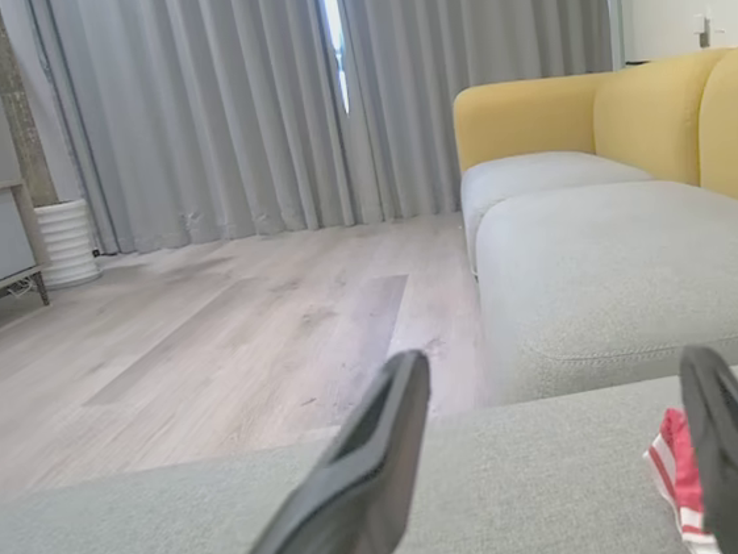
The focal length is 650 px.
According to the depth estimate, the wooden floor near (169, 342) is 210 cm from the camera.
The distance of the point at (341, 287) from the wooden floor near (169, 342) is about 58 cm.
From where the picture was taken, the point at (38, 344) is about 233 cm away.
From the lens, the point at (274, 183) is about 380 cm away.
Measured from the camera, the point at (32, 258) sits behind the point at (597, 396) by 243 cm.
